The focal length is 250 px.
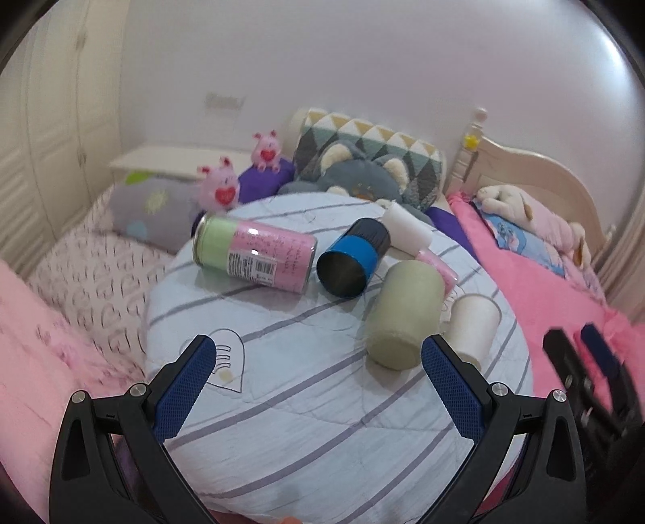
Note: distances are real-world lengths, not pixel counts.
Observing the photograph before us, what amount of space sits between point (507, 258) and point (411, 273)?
83.6 centimetres

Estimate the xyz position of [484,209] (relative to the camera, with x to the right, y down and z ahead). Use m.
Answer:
(0.785, -0.258, 0.957)

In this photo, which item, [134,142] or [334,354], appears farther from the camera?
[134,142]

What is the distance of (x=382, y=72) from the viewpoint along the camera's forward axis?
0.850m

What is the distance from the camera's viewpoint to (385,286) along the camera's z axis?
0.842 feet

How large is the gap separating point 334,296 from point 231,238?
0.442 feet

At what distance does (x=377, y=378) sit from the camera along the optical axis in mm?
222

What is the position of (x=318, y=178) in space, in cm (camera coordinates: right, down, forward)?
(0.4, -33.7, 93.1)

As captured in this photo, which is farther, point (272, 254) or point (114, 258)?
point (114, 258)

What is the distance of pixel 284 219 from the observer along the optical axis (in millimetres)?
388

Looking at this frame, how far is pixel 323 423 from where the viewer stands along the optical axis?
0.179 m

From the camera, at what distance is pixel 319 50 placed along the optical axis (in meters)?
0.828

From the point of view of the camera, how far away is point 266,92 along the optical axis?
100.0 cm

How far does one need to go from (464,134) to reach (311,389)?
1.283 meters

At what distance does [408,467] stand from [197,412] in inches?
7.40

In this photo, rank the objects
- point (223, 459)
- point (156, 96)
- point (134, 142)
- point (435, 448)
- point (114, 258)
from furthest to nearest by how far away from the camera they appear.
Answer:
point (134, 142) → point (156, 96) → point (114, 258) → point (435, 448) → point (223, 459)

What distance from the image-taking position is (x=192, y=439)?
0.471ft

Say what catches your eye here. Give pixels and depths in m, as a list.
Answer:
- pale green cup [403,314]: 0.215 m
- white paper cup [472,326]: 0.224 m
- round striped cushion [306,387]: 0.202 m
